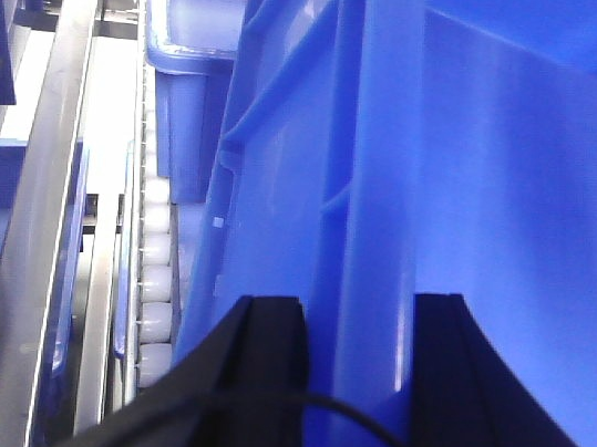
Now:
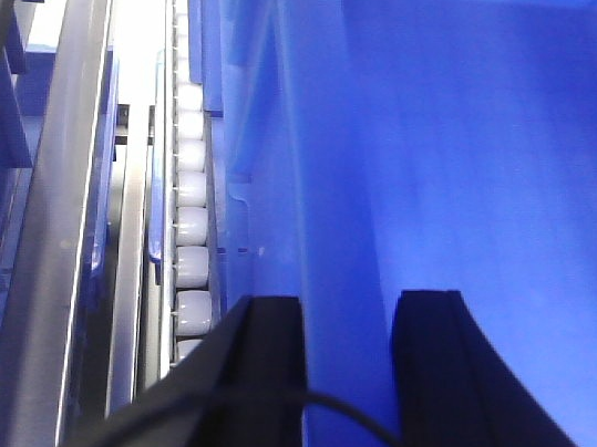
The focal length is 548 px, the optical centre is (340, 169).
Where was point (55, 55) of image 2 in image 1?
[25, 153]
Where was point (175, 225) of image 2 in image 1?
[139, 322]
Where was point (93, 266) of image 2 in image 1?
[55, 365]
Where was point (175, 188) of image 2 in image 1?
[140, 283]
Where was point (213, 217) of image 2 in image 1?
[177, 311]
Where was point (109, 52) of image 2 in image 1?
[79, 144]
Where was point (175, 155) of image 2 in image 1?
[141, 250]
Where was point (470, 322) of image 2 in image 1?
on the gripper
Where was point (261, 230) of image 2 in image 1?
hidden
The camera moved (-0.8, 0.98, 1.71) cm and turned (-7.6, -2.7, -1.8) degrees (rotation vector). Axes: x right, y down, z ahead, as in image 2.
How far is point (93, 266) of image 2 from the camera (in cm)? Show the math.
Match in image 1: (55, 365)
Lens distortion: small
Corrected for the turn = (55, 365) rotated by (7.6, 2.7, 1.8) degrees = (92, 275)
Parallax in y = 275 - 266 = 9 px, too small to triangulate
Estimated depth: about 36.5 cm
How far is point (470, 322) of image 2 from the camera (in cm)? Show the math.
Match in image 1: it moves with the camera, so can't triangulate
Estimated depth: about 9.3 cm
